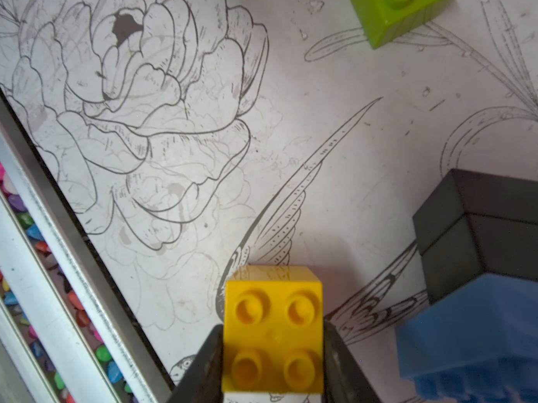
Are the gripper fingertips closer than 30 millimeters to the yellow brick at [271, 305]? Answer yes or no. Yes
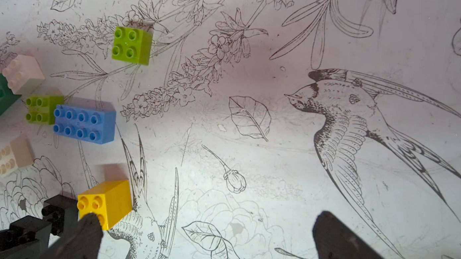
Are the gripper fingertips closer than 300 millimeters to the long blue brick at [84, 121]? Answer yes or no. Yes
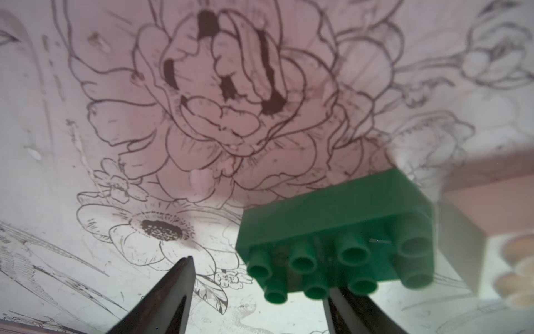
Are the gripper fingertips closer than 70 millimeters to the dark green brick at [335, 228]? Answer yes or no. Yes
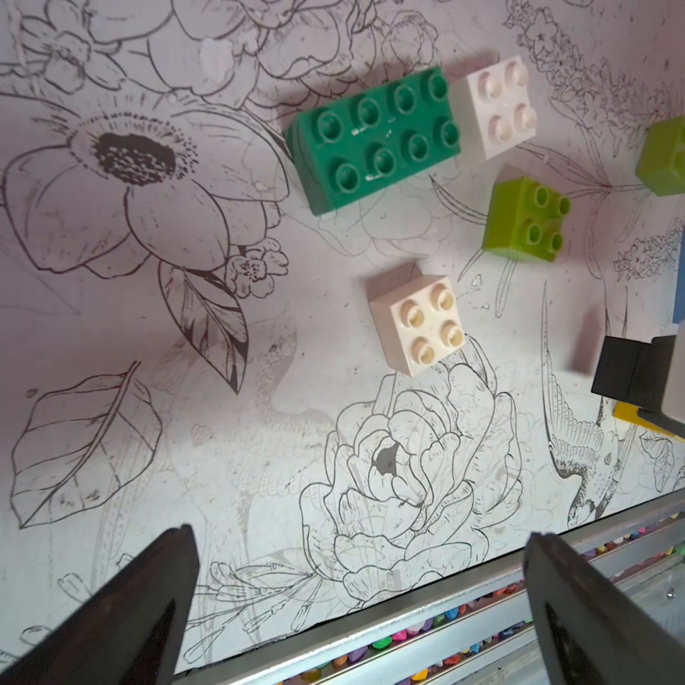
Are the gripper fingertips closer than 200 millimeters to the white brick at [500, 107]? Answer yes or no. Yes
